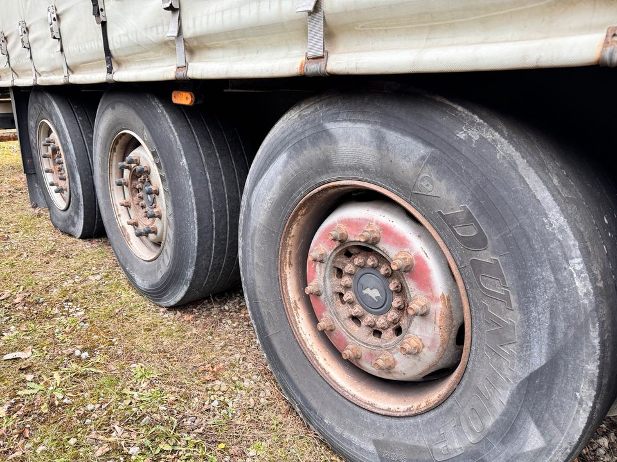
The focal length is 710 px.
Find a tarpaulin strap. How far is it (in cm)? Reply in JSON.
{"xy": [57, 36], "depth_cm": 377.0}
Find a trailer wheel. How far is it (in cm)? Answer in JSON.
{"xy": [169, 196], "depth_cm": 338.8}
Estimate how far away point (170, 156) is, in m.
3.328
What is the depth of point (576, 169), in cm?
226.3
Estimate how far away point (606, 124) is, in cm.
238.7
